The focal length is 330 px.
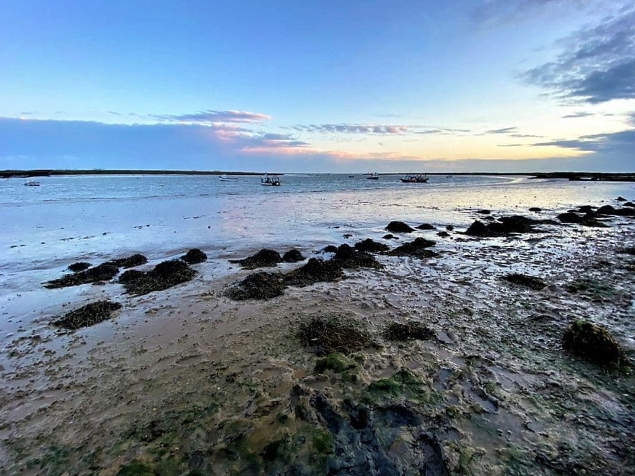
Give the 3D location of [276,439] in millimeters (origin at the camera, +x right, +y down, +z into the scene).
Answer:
(-501, 2436, 3961)

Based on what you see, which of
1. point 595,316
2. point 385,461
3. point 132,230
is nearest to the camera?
point 385,461

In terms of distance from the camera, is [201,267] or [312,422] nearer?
[312,422]

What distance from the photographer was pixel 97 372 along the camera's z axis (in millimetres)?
6092

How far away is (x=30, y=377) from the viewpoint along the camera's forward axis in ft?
19.6

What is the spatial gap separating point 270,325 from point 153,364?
8.77 feet

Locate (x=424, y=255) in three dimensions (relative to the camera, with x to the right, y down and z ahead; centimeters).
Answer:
(475, 81, 1462)

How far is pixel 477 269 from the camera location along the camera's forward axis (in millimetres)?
12399

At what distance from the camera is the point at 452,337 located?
7178 mm

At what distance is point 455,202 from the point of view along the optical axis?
43185 millimetres

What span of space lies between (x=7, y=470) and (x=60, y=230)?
72.9ft

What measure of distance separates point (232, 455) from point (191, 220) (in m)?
24.7

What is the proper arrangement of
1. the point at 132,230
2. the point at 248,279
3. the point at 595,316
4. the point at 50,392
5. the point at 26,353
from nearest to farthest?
the point at 50,392, the point at 26,353, the point at 595,316, the point at 248,279, the point at 132,230

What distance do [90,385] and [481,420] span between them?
251 inches

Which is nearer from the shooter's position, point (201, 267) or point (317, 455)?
point (317, 455)

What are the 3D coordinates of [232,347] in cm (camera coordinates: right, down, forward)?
(-180, 233, 691)

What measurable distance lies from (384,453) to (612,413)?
357 centimetres

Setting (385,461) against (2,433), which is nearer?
(385,461)

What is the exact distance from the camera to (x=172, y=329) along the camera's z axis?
782 centimetres

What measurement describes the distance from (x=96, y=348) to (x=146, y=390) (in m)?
2.42

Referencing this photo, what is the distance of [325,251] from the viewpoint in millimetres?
15787

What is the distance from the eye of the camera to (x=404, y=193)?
60.9 meters

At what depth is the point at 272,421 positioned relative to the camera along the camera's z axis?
4.38 metres
